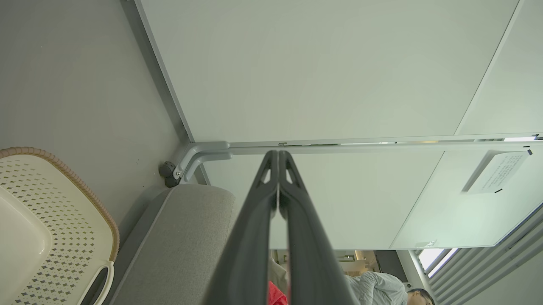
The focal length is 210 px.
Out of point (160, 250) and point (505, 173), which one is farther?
point (505, 173)

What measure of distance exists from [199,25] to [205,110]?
1.027 feet

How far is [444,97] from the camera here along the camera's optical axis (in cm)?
74.2

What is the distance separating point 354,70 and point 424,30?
0.722 feet

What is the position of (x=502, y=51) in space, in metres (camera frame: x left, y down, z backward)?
(-0.739, -0.309, -0.623)

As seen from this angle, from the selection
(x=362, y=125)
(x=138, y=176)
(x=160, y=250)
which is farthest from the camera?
(x=362, y=125)

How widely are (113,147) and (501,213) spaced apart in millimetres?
1973

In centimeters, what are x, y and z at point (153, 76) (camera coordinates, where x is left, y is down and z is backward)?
(44.9, -27.2, -78.6)

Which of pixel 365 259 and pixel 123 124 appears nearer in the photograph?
pixel 123 124

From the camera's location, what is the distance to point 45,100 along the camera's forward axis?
42.8 cm

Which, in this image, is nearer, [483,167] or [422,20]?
[422,20]

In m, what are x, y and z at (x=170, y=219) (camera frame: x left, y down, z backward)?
(0.294, 0.212, -0.604)

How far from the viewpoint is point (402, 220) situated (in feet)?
4.129

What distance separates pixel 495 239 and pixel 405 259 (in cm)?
265.7

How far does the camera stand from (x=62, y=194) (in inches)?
14.15

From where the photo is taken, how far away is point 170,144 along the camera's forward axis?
0.893 metres

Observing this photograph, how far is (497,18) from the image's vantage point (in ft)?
1.856

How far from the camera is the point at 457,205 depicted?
1145 mm

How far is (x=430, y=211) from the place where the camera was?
1188 millimetres

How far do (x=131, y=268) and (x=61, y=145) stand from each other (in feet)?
1.104

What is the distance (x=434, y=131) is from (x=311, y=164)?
1.720 feet

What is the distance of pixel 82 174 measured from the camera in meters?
0.507

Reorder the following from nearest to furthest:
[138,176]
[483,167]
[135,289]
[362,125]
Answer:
1. [135,289]
2. [138,176]
3. [362,125]
4. [483,167]
